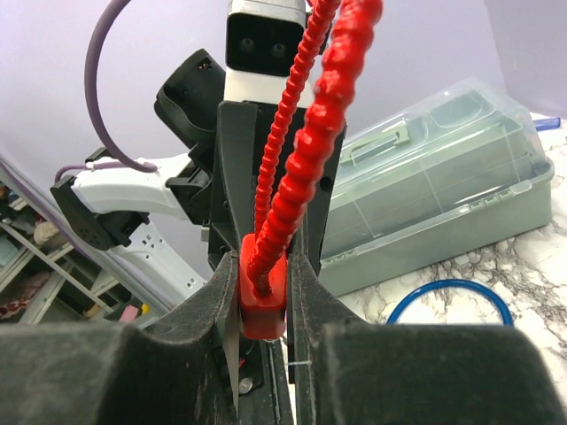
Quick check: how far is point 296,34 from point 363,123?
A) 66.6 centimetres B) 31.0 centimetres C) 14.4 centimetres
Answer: A
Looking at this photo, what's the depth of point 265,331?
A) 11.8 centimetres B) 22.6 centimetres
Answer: A
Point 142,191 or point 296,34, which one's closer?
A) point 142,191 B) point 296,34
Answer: B
